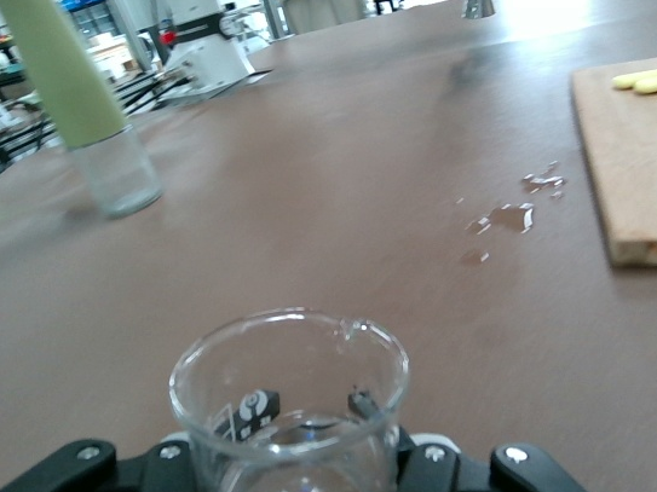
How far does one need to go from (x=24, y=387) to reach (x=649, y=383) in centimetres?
34.6

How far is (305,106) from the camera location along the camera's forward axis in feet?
2.368

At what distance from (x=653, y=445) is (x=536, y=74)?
1.657 ft

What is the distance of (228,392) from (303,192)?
1.054 ft

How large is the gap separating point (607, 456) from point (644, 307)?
85 mm

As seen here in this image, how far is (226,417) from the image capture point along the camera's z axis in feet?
0.423

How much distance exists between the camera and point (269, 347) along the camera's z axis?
6.03 inches

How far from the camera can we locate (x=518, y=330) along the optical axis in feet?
0.745

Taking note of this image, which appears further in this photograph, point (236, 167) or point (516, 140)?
point (236, 167)

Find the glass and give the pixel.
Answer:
(289, 415)

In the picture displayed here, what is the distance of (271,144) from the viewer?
60.6cm

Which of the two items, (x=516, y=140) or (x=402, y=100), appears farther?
(x=402, y=100)

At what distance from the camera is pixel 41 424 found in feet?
0.880

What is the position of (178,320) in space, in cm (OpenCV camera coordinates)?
(-10.0, 5.0, 31.9)

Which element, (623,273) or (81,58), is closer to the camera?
(623,273)

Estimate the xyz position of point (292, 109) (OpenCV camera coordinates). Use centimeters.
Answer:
(-5.6, -21.5, 73.5)

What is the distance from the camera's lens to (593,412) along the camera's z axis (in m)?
0.180

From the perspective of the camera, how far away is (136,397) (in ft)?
0.871
